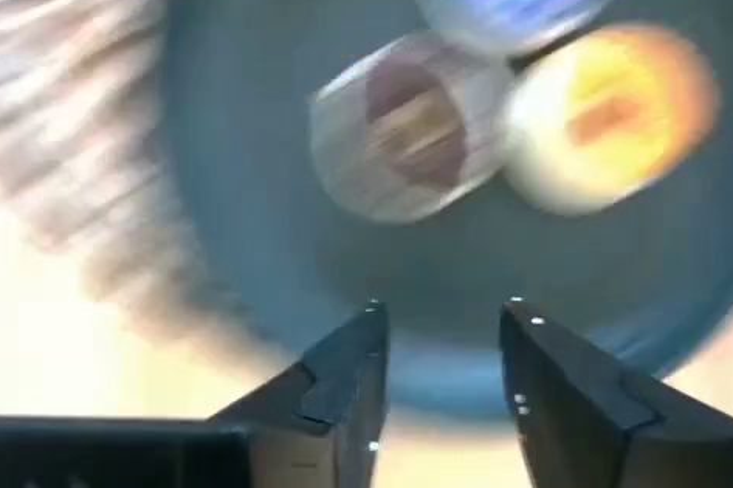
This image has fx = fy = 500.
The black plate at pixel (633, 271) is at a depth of 16 cm.
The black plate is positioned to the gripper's right.
